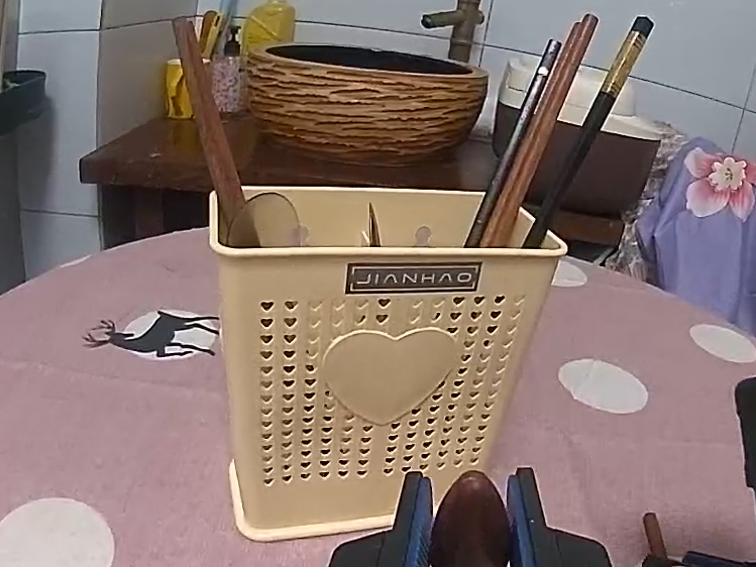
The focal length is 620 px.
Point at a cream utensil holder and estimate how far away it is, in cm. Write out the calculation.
Pixel: (369, 361)
Edges: (225, 368), (527, 343)
Size in pixels = √((527 - 225)² + (368 - 343)²) = 303 px
Real size ≈ 12.7 cm
Depth = focal length · real size / size in pixels = 620 · 12.7 / 303 = 26.0 cm
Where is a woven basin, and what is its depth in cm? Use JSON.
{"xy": [342, 102], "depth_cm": 76.4}
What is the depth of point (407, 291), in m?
0.231
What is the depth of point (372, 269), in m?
0.220
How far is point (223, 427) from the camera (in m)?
0.339
